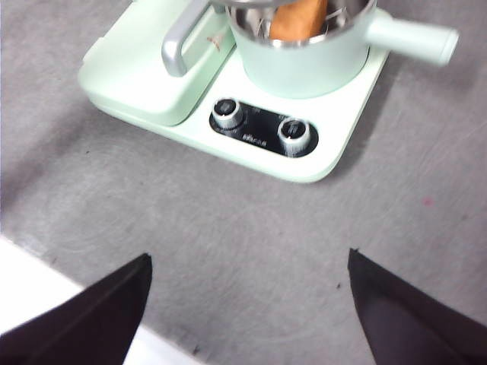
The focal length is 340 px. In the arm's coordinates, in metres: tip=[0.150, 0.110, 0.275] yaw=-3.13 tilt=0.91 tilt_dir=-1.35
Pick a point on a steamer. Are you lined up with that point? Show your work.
Steamer: pixel (304, 64)
Spot straight below the gripper: (314, 336)
Gap right in the image ≈ 0.021 m (measured in the arm's xy plane; from this camera angle, the point appears left of the landing spot)
Gap up in the image ≈ 0.240 m
Image right, in the arm's axes = (cos(yaw), sin(yaw)) = (cos(-3.13), sin(-3.13)) = (-1.000, -0.012)
Image up, in the arm's axes = (-sin(yaw), cos(yaw)) = (0.012, -1.000)
Move = gap right * image right + gap up * image up = 0.021 * (-1.000, -0.012) + 0.240 * (0.012, -1.000) = (-0.018, -0.240) m
Goal = tip + move = (0.150, 0.110) + (-0.018, -0.240) = (0.132, -0.130) m
Length of the move = sqrt((-0.018)^2 + (-0.240)^2) = 0.241 m
Lined up (within 0.02 m)? 0.241 >= 0.02, so no
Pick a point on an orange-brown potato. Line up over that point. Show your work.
Orange-brown potato: pixel (298, 20)
Spot straight below the gripper: (314, 336)
Gap right in the image ≈ 0.019 m (measured in the arm's xy plane; from this camera angle, the point appears left of the landing spot)
Gap up in the image ≈ 0.287 m
Image right, in the arm's axes = (cos(yaw), sin(yaw)) = (cos(-3.13), sin(-3.13)) = (-1.000, -0.012)
Image up, in the arm's axes = (-sin(yaw), cos(yaw)) = (0.012, -1.000)
Move = gap right * image right + gap up * image up = 0.019 * (-1.000, -0.012) + 0.287 * (0.012, -1.000) = (-0.016, -0.287) m
Goal = tip + move = (0.150, 0.110) + (-0.016, -0.287) = (0.134, -0.177) m
Length of the move = sqrt((-0.016)^2 + (-0.287)^2) = 0.287 m
Lined up before moving (within 0.02 m)? 0.287 >= 0.02, so no
